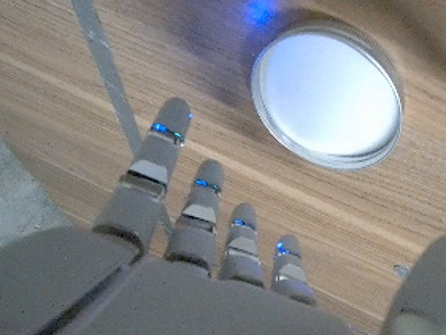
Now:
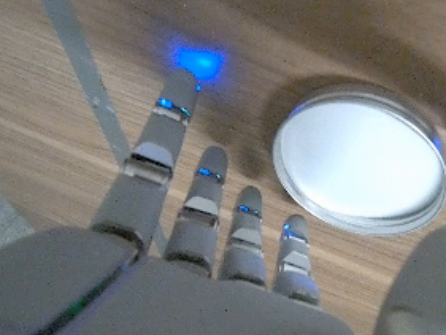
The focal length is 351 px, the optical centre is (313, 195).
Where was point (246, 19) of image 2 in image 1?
out of view
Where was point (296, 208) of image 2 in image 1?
[275, 148]
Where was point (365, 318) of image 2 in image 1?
[342, 266]
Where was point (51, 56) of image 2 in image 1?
out of view
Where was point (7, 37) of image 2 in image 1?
out of view
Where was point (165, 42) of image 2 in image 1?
out of view
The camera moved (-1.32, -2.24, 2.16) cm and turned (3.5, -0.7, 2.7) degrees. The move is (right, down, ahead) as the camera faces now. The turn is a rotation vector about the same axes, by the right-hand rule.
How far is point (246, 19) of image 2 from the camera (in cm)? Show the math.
Same point in image 1: out of view, so can't triangulate
Depth by eye: about 13.8 cm
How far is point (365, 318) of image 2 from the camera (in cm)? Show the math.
Same point in image 1: (342, 266)
Lens distortion: small, but non-square pixels can throw off triangulation
Depth by eye: about 30.3 cm
